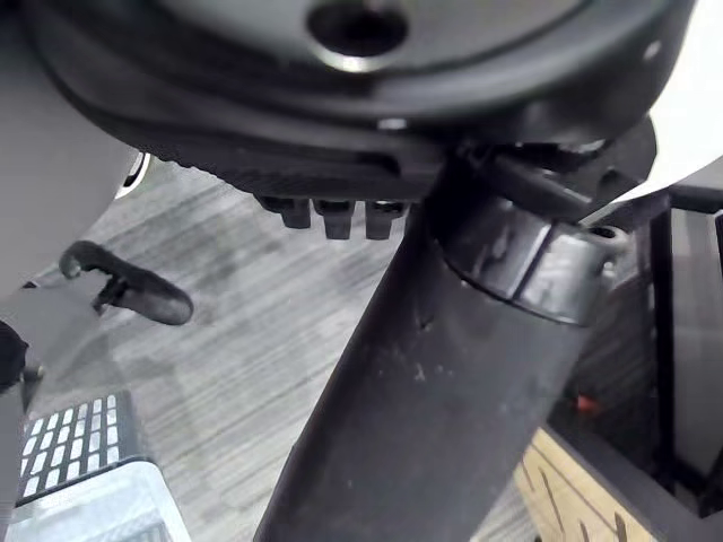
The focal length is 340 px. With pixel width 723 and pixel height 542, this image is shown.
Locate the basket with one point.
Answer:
(64, 481)

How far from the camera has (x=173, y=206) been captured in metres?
0.56

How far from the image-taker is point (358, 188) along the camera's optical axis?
2.74 inches

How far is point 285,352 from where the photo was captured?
0.72 m

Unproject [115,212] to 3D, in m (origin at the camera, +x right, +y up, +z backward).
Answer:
(-0.427, 0.129, -0.548)

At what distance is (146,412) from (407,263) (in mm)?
808

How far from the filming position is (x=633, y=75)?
0.128 ft

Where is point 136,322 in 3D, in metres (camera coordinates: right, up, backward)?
(-0.436, -0.056, -0.610)

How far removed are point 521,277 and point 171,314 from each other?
0.57m

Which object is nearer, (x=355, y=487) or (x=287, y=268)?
(x=355, y=487)

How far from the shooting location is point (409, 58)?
3.9 cm

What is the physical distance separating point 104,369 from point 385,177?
0.77 m

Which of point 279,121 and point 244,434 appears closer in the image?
point 279,121

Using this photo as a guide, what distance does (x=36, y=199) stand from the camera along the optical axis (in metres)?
0.10

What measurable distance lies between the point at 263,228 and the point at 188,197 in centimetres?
12.9

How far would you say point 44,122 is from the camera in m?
0.08

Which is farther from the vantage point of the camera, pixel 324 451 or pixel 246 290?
pixel 246 290

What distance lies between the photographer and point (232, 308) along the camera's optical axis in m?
0.65
